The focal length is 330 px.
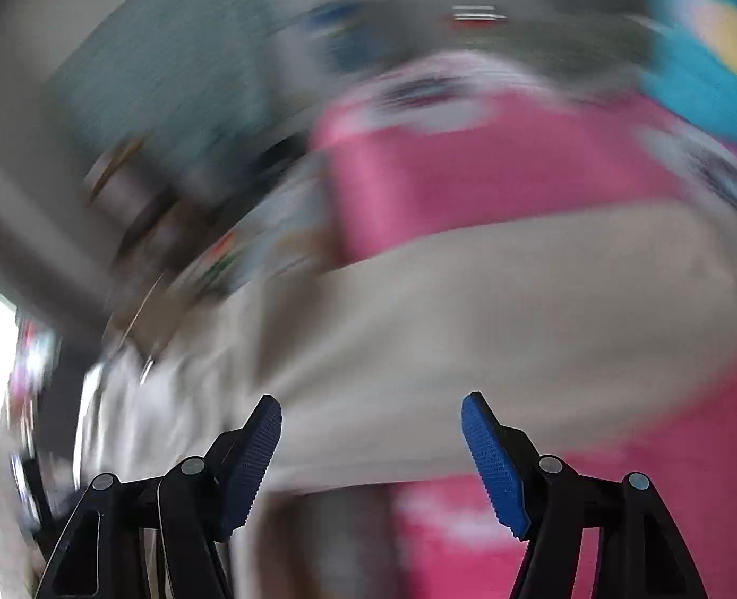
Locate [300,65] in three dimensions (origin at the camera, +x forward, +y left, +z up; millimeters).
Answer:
(1318, 343, 1197)

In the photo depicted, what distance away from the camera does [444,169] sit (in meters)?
0.28

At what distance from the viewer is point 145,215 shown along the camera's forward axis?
1262 millimetres

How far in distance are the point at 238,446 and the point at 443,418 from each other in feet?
0.39

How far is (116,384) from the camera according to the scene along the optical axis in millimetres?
410

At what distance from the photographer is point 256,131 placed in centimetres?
152.3

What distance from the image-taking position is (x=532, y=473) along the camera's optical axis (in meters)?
0.07

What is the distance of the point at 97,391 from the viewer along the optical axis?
1.455ft

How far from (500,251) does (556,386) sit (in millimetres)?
99

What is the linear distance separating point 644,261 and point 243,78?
177.6 centimetres

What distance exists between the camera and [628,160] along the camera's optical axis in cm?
20.9

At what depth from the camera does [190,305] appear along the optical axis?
0.38 meters

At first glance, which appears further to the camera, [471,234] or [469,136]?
[469,136]

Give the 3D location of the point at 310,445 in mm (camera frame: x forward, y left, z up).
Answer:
(196, 38, -95)

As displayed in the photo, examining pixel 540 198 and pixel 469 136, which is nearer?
pixel 540 198

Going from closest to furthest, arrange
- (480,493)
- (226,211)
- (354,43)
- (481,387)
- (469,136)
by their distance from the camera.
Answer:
(480,493) → (481,387) → (469,136) → (354,43) → (226,211)

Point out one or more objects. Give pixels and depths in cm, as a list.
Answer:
- pink cloth (470,173): 26.3 cm

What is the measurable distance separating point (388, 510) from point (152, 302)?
36.7cm
